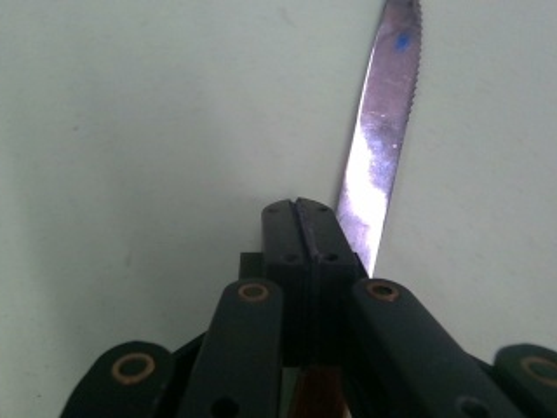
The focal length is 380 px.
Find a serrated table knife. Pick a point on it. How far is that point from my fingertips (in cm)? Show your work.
Where the fingertips would meet: pixel (288, 230), depth ≈ 11.2 cm
Serrated table knife: pixel (376, 131), depth ≈ 11.4 cm
Ahead = object depth − fingertip depth = 11.4 − 11.2 = 0.2 cm
Right of the fingertips ≈ 2.7 cm
Down from the fingertips ≈ -3.0 cm
Distance = √(ahead² + right² + down²) = √(0.2² + 2.7² + (-3.0)²) = 4.0 cm
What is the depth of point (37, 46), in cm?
13.1
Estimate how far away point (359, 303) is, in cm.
6.7
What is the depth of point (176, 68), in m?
0.124
